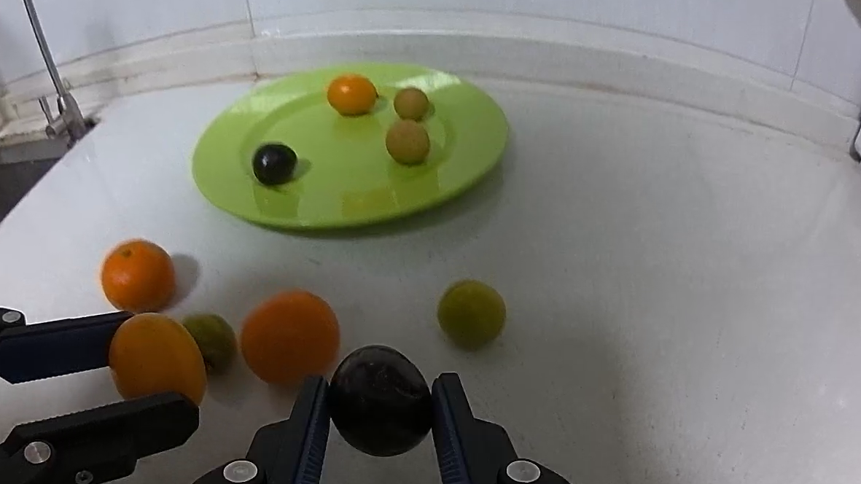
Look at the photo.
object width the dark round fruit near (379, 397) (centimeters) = 3
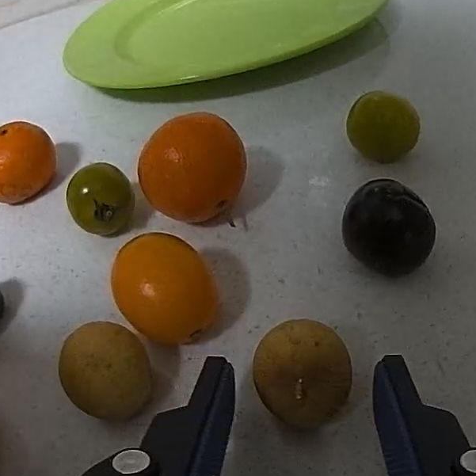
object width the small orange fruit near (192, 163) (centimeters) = 4
